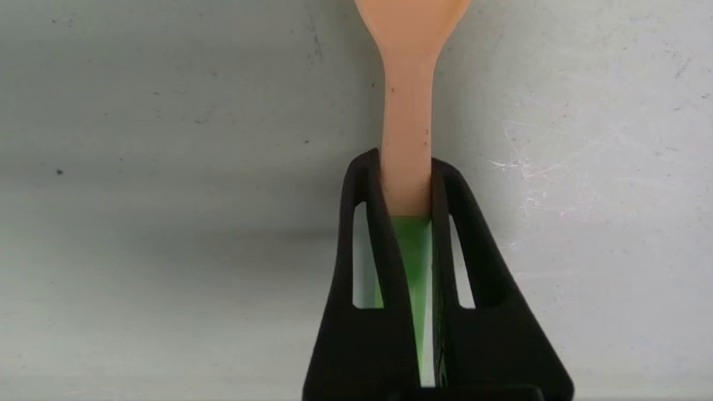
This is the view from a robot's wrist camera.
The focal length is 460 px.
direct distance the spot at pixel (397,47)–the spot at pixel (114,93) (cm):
7.6
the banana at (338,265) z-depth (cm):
Not in the image
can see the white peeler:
No
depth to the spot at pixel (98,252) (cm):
13.2
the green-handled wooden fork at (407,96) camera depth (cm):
13.4
